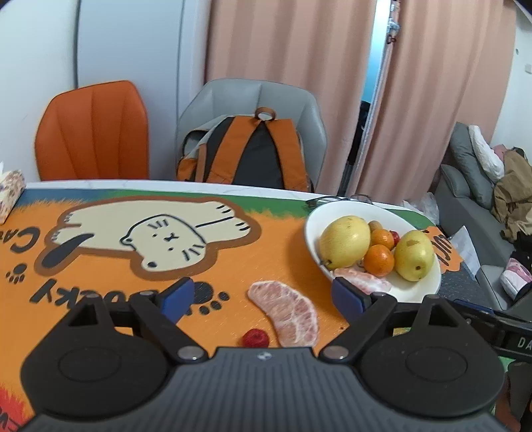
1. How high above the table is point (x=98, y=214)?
around 0 mm
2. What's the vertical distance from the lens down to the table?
around 229 mm
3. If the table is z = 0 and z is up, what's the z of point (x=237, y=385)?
around 169 mm
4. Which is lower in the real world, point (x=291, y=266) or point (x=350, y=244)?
point (x=291, y=266)
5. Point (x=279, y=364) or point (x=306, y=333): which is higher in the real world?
point (x=279, y=364)
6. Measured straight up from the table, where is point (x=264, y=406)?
around 173 mm
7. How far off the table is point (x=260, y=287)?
around 15 mm
